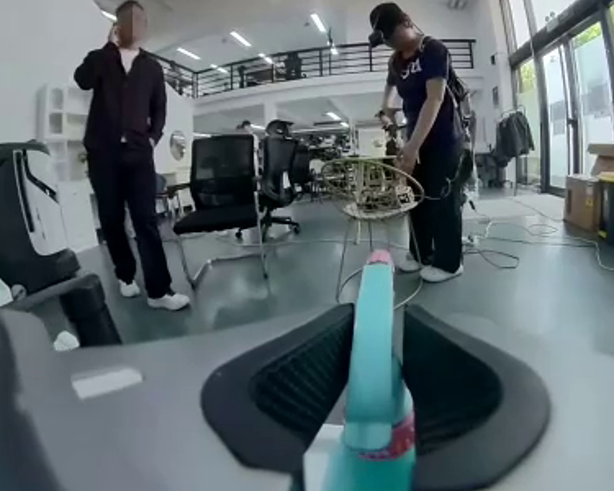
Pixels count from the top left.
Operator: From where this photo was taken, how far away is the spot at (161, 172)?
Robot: 160.6 inches
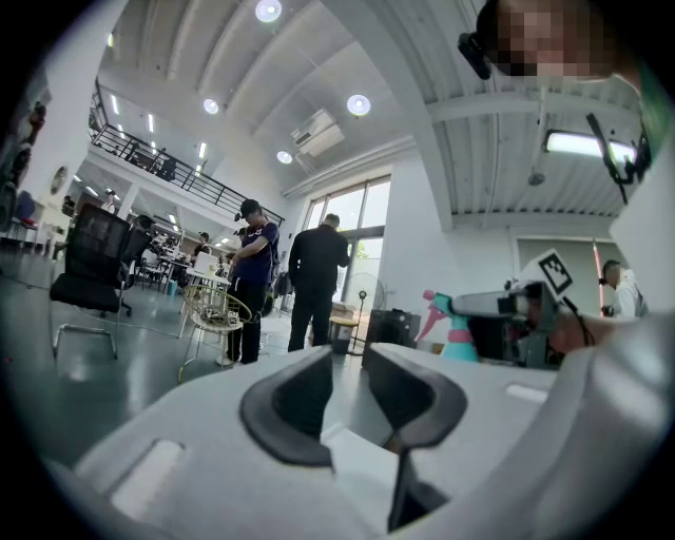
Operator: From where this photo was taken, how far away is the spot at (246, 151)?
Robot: 184.8 inches
